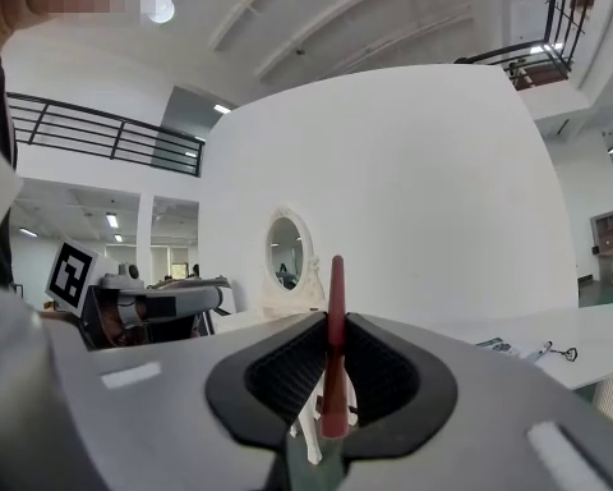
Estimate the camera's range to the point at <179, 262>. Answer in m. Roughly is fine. Around 8.12 meters
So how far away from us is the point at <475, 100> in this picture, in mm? Around 588 millimeters
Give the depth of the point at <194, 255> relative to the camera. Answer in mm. Around 7744 millimeters
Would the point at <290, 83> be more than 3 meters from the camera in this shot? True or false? True
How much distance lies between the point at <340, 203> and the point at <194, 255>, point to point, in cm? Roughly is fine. Around 819 centimeters
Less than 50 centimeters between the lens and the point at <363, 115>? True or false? False
